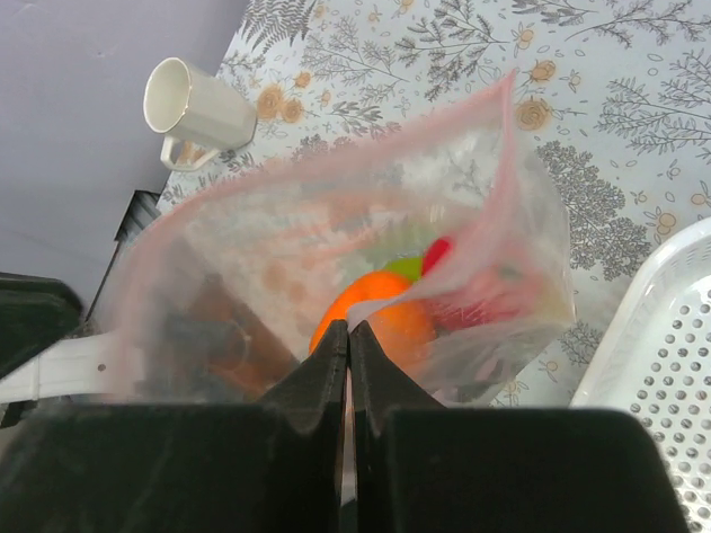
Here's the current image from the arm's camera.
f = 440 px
Query: Which has the lower depth value, the spot at (x=40, y=163) or the spot at (x=592, y=340)?
Result: spot at (x=592, y=340)
Query: Tell me the distance between the camera and the spot at (x=165, y=17). I need it in centimetres. Just the number.
Result: 57.0
Query: Please determine whether the spot at (x=683, y=360) is closer to the camera than the spot at (x=540, y=453). True or false?
Result: False
